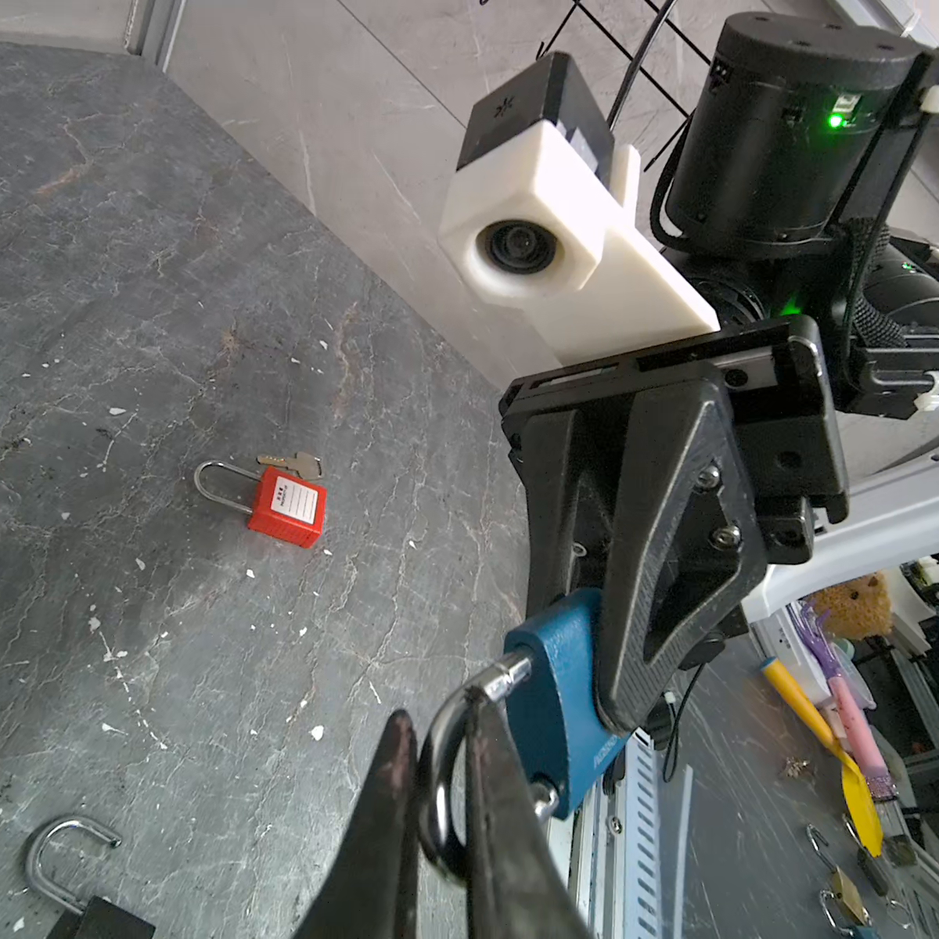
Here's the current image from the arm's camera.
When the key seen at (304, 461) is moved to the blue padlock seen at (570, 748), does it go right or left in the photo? Right.
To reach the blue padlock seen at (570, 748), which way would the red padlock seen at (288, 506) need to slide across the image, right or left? Right.
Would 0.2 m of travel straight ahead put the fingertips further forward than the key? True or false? False.
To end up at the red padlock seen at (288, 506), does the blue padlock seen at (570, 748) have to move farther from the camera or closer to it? Farther.
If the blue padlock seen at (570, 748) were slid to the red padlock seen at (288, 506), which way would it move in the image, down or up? Up.
